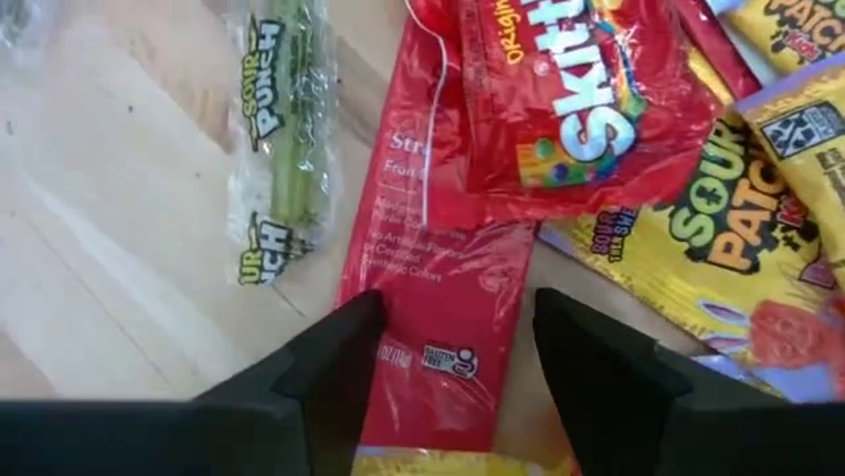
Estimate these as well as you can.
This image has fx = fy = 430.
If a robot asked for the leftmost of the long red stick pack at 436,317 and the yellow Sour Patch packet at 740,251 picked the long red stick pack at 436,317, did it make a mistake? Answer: no
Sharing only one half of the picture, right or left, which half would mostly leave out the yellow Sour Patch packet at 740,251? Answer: left
